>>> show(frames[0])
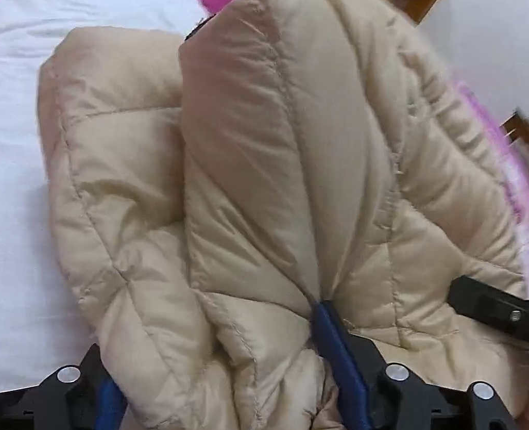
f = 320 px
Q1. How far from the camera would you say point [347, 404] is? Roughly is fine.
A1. Relative to the camera, point [347, 404] sits at a depth of 0.07 meters.

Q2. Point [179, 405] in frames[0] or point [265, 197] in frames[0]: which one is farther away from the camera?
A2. Ranking point [179, 405] in frames[0] and point [265, 197] in frames[0] by depth, the farther comes out as point [265, 197] in frames[0].

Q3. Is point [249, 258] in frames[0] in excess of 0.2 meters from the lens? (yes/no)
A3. No.

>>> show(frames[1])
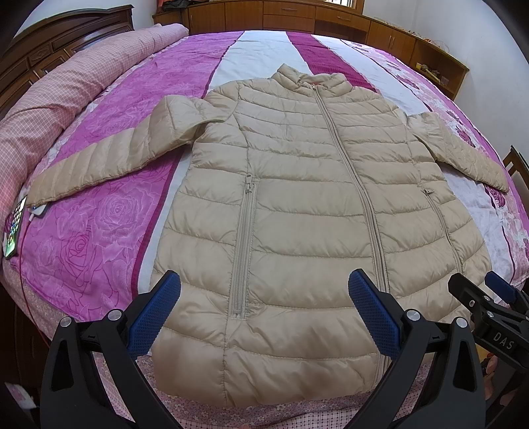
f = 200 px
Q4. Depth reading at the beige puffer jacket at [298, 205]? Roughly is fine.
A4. The distance from the camera to the beige puffer jacket at [298, 205] is 0.21 meters.

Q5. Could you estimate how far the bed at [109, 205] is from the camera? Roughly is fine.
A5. Along the camera's viewing axis, the bed at [109, 205] is 0.23 meters out.

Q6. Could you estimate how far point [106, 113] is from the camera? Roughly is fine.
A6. The depth of point [106, 113] is 0.39 meters.

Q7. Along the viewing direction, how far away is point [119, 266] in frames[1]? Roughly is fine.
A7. Point [119, 266] in frames[1] is at a depth of 0.18 meters.

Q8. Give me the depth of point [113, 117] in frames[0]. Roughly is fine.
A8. From the lens, point [113, 117] in frames[0] is about 0.10 meters away.

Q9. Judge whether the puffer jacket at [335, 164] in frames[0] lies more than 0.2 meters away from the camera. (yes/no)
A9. No.

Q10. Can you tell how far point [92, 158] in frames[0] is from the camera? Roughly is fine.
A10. From the lens, point [92, 158] in frames[0] is about 0.09 meters away.

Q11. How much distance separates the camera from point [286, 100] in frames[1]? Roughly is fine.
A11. The camera sees point [286, 100] in frames[1] at a depth of 0.35 meters.

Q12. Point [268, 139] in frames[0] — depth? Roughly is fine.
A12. The depth of point [268, 139] in frames[0] is 0.09 meters.

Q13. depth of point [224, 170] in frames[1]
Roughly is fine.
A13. Point [224, 170] in frames[1] is at a depth of 0.24 meters.

